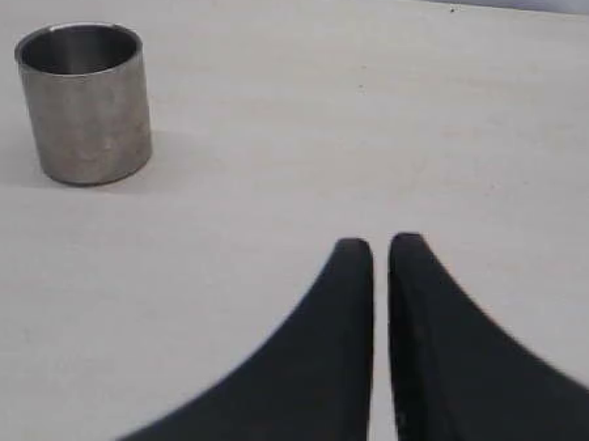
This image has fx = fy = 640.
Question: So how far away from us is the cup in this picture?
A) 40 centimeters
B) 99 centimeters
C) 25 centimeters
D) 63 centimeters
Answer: A

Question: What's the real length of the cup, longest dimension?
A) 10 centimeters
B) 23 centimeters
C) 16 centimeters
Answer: A

